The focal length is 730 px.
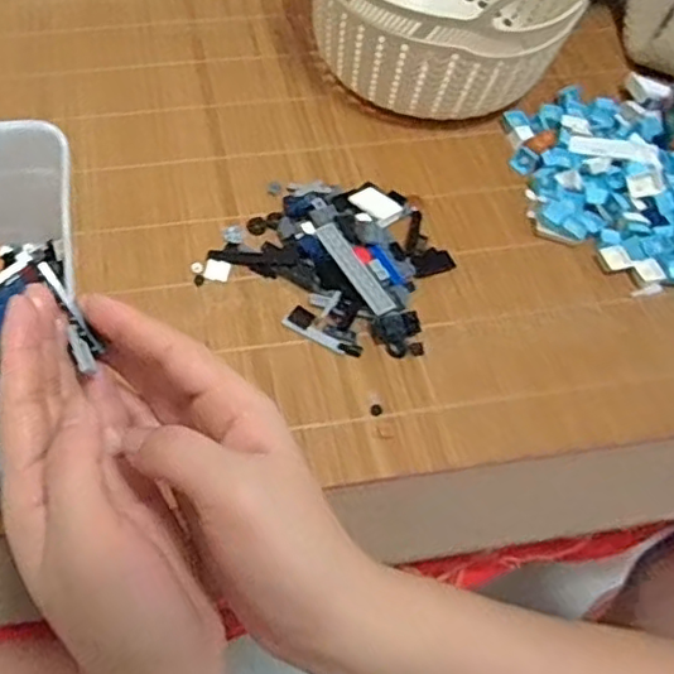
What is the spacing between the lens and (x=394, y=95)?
589 millimetres

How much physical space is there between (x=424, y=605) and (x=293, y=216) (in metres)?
0.327

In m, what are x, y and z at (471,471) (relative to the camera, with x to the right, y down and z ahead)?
(0.079, 0.079, 0.491)

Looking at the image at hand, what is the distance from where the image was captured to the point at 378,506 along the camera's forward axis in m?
0.477

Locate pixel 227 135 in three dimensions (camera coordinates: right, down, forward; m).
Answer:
(-0.092, -0.168, 0.587)

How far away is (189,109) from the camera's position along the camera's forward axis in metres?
0.595

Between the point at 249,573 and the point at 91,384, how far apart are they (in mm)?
110

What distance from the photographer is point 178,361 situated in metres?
0.286

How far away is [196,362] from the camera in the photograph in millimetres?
287

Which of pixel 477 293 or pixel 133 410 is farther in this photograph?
pixel 477 293

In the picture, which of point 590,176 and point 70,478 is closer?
point 70,478

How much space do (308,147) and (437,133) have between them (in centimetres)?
11.4

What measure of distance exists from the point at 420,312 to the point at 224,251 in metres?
0.148

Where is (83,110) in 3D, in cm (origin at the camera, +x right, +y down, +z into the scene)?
(-21.4, -19.0, 57.0)

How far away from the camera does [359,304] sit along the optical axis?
523 millimetres

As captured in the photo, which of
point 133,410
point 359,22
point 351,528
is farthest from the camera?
point 359,22

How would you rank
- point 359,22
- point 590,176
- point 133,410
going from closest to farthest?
point 133,410 < point 359,22 < point 590,176

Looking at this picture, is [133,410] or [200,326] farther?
[200,326]

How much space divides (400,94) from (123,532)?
44.1 cm

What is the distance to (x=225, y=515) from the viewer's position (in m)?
0.258

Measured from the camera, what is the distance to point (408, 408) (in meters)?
0.503

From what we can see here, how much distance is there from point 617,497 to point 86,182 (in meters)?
0.423

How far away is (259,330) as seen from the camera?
20.10 inches
